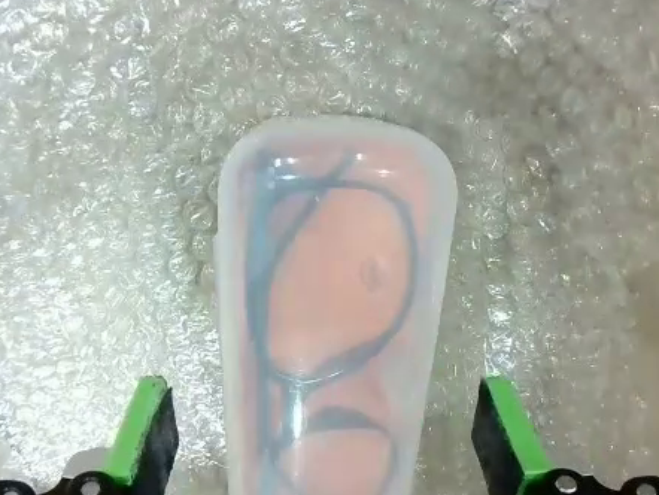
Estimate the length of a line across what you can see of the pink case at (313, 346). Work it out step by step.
Real size: about 6.2 cm
Edges: (221, 335), (432, 361)
Apparent size = sqrt((432 - 221)^2 + (361 - 335)^2) = 213 px
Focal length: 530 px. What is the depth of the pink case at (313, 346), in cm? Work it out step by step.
Depth = focal length * real size / apparent size = 530 * 6.2 / 213 = 15.4 cm
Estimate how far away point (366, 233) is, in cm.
13.8
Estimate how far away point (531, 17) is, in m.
0.124
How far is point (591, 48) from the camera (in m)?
0.112
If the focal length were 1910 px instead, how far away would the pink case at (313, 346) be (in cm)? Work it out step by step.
Depth = focal length * real size / apparent size = 1910 * 6.2 / 213 = 55.6 cm
